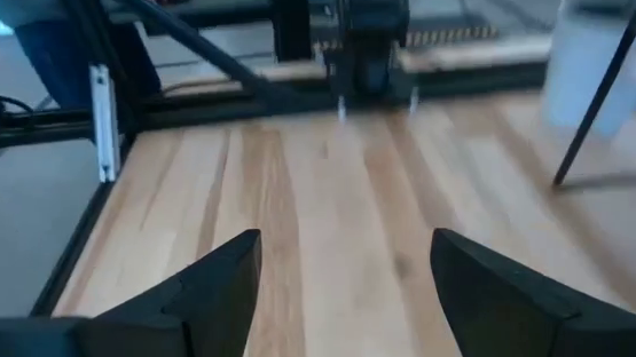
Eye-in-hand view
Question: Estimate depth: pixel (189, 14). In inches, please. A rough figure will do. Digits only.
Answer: 31

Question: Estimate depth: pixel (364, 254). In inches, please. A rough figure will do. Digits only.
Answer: 15

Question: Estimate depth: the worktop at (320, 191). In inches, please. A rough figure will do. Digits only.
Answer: 17

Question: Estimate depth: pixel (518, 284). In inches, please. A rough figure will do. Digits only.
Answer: 3

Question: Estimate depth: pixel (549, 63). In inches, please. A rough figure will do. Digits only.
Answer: 19

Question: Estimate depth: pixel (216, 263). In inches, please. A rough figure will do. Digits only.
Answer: 3

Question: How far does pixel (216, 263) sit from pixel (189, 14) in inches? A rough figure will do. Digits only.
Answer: 33

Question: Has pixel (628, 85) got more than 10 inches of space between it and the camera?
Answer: Yes.

